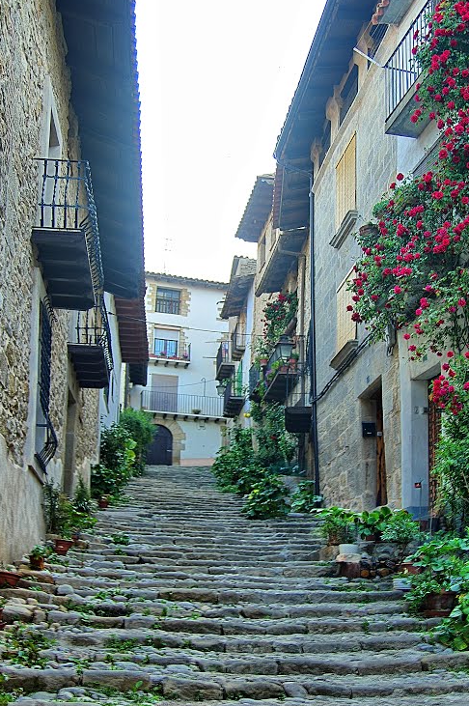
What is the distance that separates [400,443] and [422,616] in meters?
3.69

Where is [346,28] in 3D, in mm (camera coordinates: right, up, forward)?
(1673, 4826, 15142)

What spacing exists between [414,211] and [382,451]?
15.2 feet

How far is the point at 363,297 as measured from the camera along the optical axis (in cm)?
1143

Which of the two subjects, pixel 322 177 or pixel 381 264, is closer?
pixel 381 264

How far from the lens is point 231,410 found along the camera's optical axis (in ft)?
110

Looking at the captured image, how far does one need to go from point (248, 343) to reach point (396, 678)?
24713mm

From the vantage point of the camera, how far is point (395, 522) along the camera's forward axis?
10.3m

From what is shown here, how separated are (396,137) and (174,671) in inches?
313

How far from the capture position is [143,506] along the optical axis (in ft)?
52.8

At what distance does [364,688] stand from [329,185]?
1158 cm

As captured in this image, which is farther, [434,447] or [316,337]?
[316,337]

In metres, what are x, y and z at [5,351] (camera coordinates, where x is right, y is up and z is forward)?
(-1.84, 0.02, 8.34)

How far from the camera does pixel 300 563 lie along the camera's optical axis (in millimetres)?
10823

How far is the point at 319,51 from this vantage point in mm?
15616

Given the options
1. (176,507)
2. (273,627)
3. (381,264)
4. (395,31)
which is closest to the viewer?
(273,627)

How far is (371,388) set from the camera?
1345cm

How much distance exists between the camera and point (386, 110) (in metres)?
12.6

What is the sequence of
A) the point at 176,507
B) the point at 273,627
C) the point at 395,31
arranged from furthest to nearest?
the point at 176,507 → the point at 395,31 → the point at 273,627

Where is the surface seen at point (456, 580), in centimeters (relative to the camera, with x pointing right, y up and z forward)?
(169, -173, 792)

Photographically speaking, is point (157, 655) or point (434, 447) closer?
point (157, 655)

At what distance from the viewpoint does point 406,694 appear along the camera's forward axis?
6415 millimetres

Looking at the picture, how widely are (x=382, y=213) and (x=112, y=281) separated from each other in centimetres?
881
